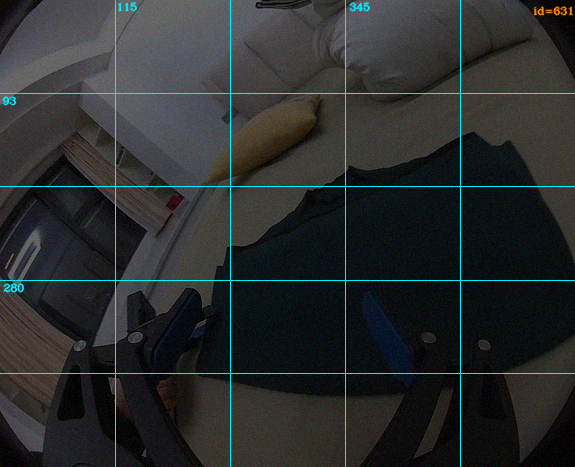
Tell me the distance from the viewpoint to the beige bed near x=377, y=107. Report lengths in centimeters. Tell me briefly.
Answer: Close to 43.4 cm.
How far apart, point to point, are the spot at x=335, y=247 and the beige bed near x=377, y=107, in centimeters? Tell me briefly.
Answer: Around 39.0 cm, point to point.
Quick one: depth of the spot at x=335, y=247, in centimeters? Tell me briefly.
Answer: Looks like 27.7 cm.
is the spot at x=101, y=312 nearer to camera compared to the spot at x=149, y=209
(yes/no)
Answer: yes
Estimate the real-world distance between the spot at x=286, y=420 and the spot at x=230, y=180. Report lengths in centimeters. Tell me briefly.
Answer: Somewhere around 90.8 cm.
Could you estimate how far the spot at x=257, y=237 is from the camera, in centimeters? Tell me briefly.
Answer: The camera is 44.9 cm from the spot at x=257, y=237.
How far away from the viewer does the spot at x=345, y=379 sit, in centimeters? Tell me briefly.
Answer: Around 16.5 cm.
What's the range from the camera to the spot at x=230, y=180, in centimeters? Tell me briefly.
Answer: Looks like 93.2 cm.
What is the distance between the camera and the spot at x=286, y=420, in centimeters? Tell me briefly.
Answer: Estimated at 17.2 cm.
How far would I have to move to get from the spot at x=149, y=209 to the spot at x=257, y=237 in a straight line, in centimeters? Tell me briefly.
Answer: ~230.6 cm
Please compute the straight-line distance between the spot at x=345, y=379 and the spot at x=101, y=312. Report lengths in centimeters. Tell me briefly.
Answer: Around 252.1 cm.
